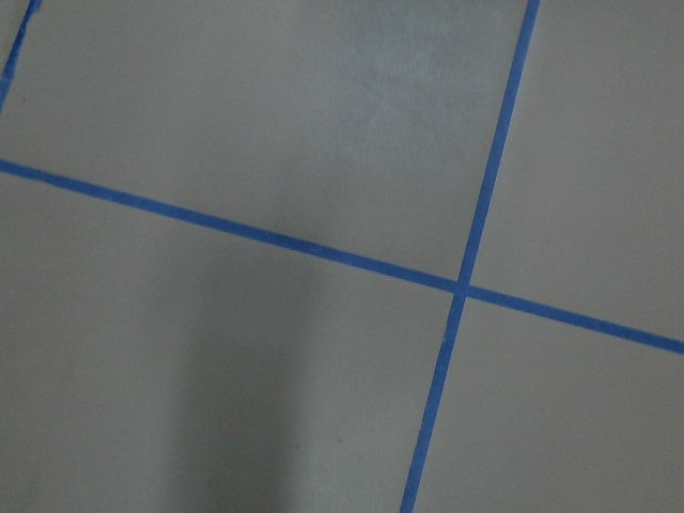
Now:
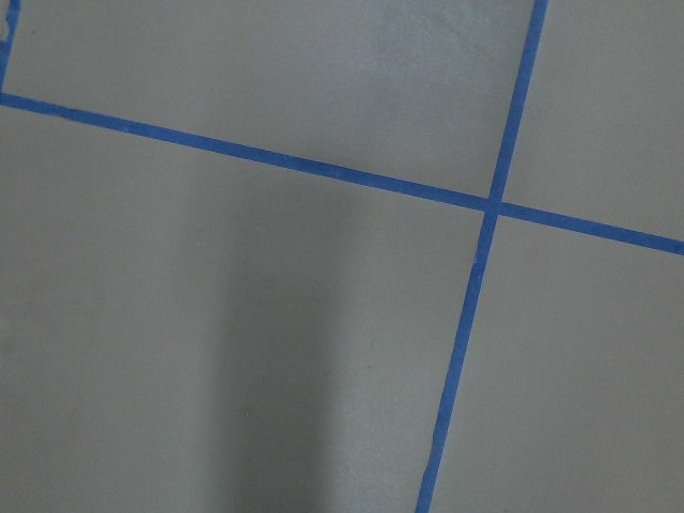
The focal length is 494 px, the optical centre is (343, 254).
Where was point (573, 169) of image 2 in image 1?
[533, 258]
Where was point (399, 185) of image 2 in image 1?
[374, 265]
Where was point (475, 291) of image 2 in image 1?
[442, 369]
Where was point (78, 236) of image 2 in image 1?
[53, 301]
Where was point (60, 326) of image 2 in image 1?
[26, 392]
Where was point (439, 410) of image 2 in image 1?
[406, 487]
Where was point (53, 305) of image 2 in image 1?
[21, 370]
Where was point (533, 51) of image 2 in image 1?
[499, 150]
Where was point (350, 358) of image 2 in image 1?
[320, 432]
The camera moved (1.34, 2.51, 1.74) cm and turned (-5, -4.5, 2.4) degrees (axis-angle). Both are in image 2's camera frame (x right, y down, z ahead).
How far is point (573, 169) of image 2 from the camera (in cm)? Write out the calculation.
Same point in image 1: (533, 258)
Lens distortion: small
With the camera's turn undone = (533, 258) rotated by (5, 4.5, -2.4) degrees = (579, 205)
Disparity in y = 205 - 169 = 36 px
Pixels from centre = 205 - 254 = -49 px
Depth = (focal length · move down - pixels from centre · move ahead) / disparity = (494 · 2.51 - (-49) · 1.74) / 36 = (1239.94 - (-85.26)) / 36 = 1325.2 / 36 = 36.8 cm
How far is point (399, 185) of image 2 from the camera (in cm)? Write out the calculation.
Same point in image 1: (374, 265)
Lens distortion: small
With the camera's turn undone = (374, 265) rotated by (5, 4.5, -2.4) degrees = (413, 220)
Disparity in y = 220 - 185 = 35 px
Pixels from centre = 220 - 254 = -34 px
Depth = (focal length · move down - pixels from centre · move ahead) / disparity = (494 · 2.51 - (-34) · 1.74) / 35 = (1239.94 - (-59.16)) / 35 = 1299.1 / 35 = 37.1 cm
